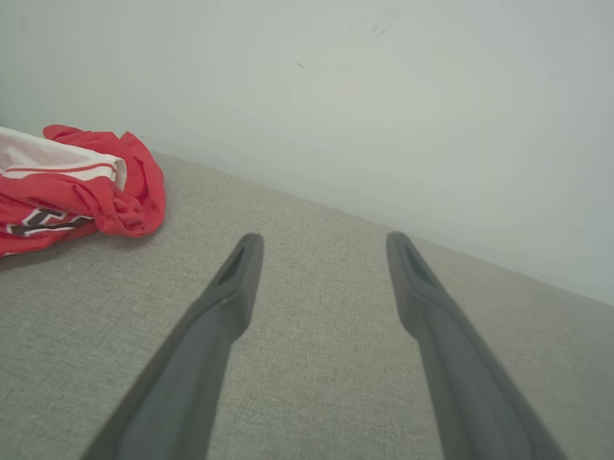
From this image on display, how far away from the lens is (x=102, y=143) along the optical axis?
357 millimetres

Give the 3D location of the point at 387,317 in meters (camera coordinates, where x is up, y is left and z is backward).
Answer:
(-0.088, -0.080, -0.309)

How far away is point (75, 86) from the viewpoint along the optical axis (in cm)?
63.3

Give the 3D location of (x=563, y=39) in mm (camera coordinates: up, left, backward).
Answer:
(309, -413, -448)

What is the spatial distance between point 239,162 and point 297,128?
14.5 centimetres

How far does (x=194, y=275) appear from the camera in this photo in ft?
0.954

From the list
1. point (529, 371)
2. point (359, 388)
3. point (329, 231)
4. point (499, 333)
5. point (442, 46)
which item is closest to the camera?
point (359, 388)

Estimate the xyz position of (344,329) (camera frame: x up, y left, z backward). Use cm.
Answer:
(-9.1, -3.3, -28.3)

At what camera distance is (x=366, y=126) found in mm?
573

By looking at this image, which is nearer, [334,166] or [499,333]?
[499,333]

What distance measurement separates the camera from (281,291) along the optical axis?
303 millimetres

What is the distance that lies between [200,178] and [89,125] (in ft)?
1.312

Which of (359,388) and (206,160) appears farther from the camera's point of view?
(206,160)

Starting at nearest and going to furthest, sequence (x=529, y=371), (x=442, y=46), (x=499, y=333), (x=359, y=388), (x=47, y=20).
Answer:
1. (x=359, y=388)
2. (x=529, y=371)
3. (x=499, y=333)
4. (x=442, y=46)
5. (x=47, y=20)

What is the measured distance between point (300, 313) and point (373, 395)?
3.57 inches

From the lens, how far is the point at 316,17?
19.61 inches

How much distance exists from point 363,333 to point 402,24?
1.583 ft

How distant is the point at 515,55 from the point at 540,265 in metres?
0.456

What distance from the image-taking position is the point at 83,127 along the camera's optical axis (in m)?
0.678

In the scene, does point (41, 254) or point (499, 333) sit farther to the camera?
point (499, 333)

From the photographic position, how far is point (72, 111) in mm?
664

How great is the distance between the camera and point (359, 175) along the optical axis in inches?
24.58

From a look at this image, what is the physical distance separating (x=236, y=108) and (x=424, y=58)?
1.147ft
